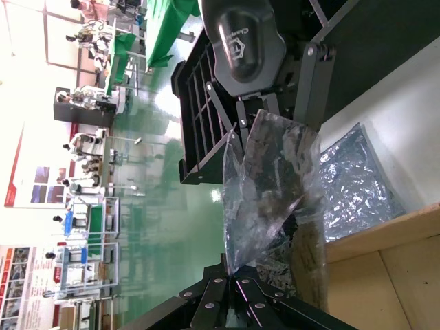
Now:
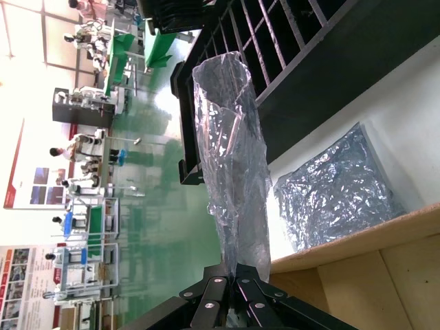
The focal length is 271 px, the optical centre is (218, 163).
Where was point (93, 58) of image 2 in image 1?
[95, 57]
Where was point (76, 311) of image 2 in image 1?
[76, 310]
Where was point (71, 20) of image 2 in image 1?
[73, 20]
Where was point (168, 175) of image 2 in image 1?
[168, 175]
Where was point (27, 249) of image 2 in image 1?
[28, 248]
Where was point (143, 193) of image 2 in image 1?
[143, 193]
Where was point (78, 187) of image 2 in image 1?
[78, 186]
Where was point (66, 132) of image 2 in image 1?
[67, 131]
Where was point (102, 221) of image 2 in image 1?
[103, 220]
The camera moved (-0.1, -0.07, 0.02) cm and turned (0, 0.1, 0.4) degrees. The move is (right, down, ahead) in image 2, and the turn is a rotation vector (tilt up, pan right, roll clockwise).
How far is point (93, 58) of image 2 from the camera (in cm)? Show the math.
Same point in image 1: (95, 57)
Lens distortion: small
Corrected for the turn = (95, 57) rotated by (0, -0.1, -0.4) degrees = (94, 58)
Disparity in x = 94 - 93 = 1 px, too small to triangulate
Depth by eye: about 577.7 cm
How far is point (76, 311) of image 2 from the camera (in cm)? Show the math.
Same point in image 1: (76, 310)
Lens distortion: small
Corrected for the turn = (76, 310) rotated by (0, -0.1, -0.4) degrees = (76, 311)
Disparity in x = 76 - 76 = 0 px, too small to triangulate
Depth by eye: about 556.3 cm
